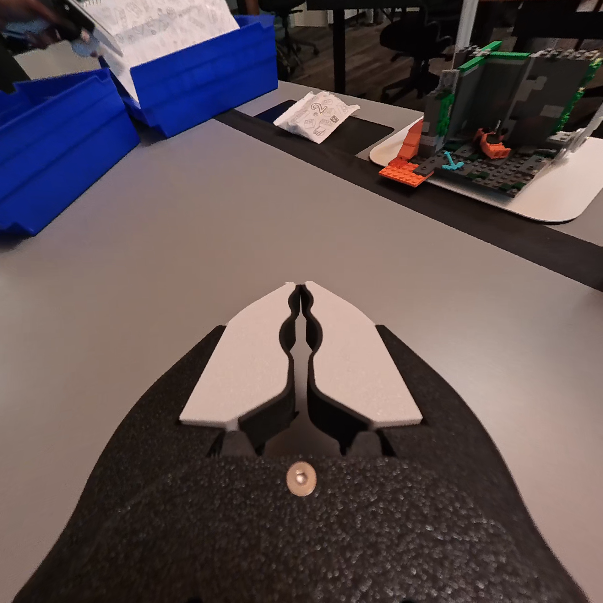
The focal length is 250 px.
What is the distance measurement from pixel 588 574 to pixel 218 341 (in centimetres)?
18.8

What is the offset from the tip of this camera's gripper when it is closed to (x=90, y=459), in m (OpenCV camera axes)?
(-0.141, 0.114, 0.025)

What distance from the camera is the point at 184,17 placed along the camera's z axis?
0.481 m

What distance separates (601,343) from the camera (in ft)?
0.537

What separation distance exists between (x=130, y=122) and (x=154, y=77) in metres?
0.094

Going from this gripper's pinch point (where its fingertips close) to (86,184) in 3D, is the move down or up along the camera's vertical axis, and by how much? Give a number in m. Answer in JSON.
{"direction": "up", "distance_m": 0.174}

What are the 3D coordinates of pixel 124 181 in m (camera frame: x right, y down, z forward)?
(-0.278, -0.189, 0.397)

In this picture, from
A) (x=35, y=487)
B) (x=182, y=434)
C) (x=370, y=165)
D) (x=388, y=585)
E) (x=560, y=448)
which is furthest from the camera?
(x=370, y=165)

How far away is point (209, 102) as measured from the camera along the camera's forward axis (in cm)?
47.5

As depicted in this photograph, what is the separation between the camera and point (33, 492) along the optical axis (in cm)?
16.2

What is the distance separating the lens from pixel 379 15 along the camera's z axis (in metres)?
3.777

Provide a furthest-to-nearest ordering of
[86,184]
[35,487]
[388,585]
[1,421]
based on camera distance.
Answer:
1. [86,184]
2. [1,421]
3. [35,487]
4. [388,585]

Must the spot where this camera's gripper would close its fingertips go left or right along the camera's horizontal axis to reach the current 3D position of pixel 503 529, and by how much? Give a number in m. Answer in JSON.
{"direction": "right", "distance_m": 0.037}

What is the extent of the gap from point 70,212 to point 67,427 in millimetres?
328

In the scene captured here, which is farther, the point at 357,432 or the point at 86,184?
the point at 86,184

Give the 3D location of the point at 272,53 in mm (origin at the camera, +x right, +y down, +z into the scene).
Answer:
(-56, -483, 492)

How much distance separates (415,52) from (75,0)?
6.608 ft

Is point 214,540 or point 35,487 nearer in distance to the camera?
point 214,540

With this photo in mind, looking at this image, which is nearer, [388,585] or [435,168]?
[388,585]

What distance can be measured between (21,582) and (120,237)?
0.298m

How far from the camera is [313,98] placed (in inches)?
16.17

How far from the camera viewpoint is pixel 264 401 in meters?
0.068

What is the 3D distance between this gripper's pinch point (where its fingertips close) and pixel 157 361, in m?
0.143

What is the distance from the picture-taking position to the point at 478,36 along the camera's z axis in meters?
1.280

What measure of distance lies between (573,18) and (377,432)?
1.623 m

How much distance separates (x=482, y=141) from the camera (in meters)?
0.263

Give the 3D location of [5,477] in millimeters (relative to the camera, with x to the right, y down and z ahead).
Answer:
(-199, 118, 170)
